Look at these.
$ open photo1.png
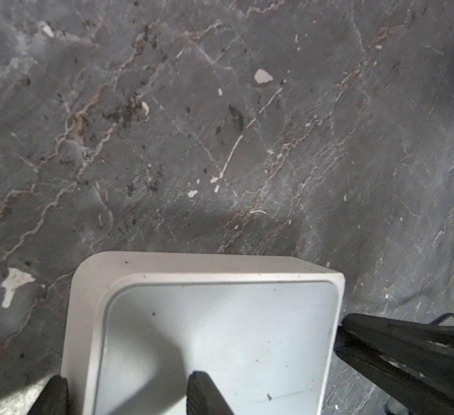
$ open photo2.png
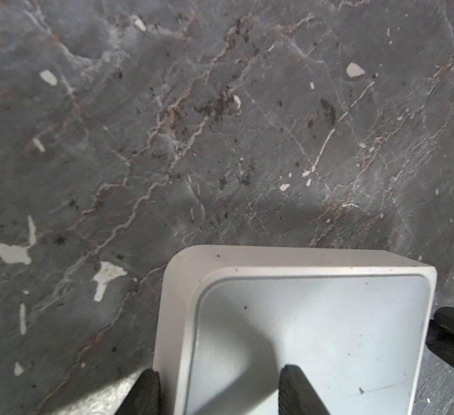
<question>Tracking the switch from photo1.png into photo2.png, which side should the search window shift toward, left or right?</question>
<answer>right</answer>
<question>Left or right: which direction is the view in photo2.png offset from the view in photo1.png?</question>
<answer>left</answer>
